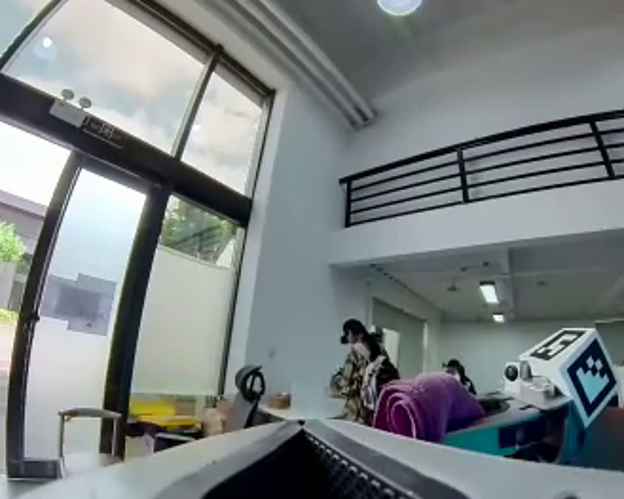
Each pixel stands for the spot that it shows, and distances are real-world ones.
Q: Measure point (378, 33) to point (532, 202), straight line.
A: 328 centimeters
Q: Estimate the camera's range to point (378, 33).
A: 376 centimeters
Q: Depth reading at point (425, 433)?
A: 18 centimeters
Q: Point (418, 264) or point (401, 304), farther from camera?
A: point (401, 304)
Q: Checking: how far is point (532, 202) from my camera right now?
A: 236 centimeters
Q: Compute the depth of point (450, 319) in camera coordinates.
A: 600 centimeters
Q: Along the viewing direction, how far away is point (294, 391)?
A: 229 centimeters
